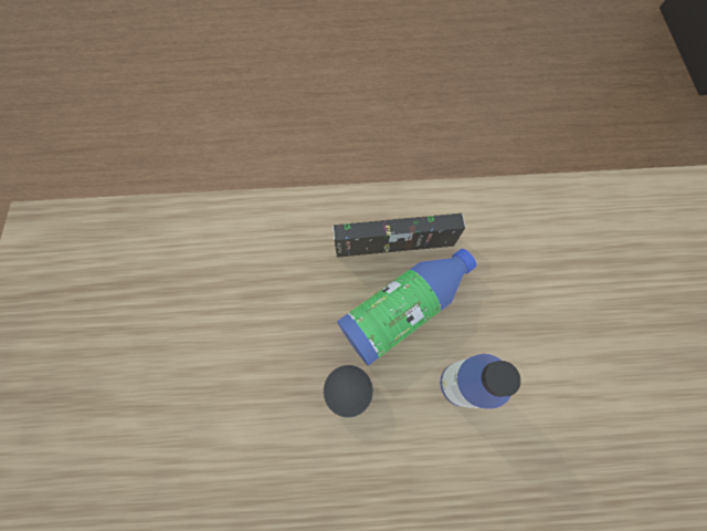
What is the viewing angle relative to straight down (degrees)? 20°.
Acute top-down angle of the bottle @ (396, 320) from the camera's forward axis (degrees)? 56°.
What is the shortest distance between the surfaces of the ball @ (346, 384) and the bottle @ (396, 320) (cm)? 0.7 cm.
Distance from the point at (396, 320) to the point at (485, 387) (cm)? 12.3 cm.
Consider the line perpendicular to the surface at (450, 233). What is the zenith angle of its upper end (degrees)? 89°.
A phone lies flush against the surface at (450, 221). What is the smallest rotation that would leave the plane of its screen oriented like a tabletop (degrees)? 0°.
